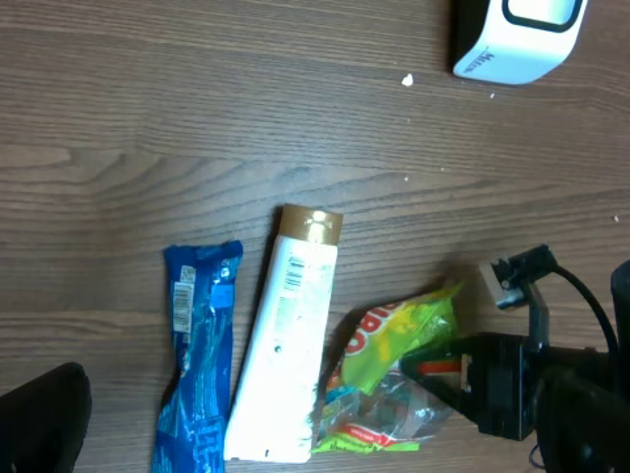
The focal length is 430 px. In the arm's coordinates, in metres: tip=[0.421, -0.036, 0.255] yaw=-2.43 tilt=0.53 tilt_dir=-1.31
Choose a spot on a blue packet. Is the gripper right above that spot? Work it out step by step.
Blue packet: at (202, 267)
Spot straight below the gripper: (229, 285)
Gap right in the image ~ -0.019 m
Gap up in the image ~ 0.014 m
Image right, in the arm's axes = (cos(yaw), sin(yaw)) = (cos(-2.43), sin(-2.43)) = (-0.757, -0.653)
Image up, in the arm's axes = (-sin(yaw), cos(yaw)) = (0.653, -0.757)
Move = gap right * image right + gap up * image up = -0.019 * (-0.757, -0.653) + 0.014 * (0.653, -0.757) = (0.024, 0.002) m
New position = tip + move = (0.421, -0.036) + (0.024, 0.002) = (0.445, -0.034) m
Length of the move = sqrt(0.024**2 + 0.002**2) = 0.024 m
Lined up (within 0.02 m)? 0.024 >= 0.02, so no
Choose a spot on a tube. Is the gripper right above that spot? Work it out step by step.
Tube: at (269, 427)
Spot straight below the gripper: (229, 285)
Gap right in the image ~ 0.035 m
Gap up in the image ~ -0.116 m
Image right, in the arm's axes = (cos(yaw), sin(yaw)) = (cos(-2.43), sin(-2.43)) = (-0.757, -0.653)
Image up, in the arm's axes = (-sin(yaw), cos(yaw)) = (0.653, -0.757)
Move = gap right * image right + gap up * image up = 0.035 * (-0.757, -0.653) + (-0.116) * (0.653, -0.757) = (-0.102, 0.065) m
New position = tip + move = (0.421, -0.036) + (-0.102, 0.065) = (0.319, 0.029) m
Length of the move = sqrt((-0.102)**2 + 0.065**2) = 0.121 m
Lined up (within 0.02 m)? 0.121 >= 0.02, so no
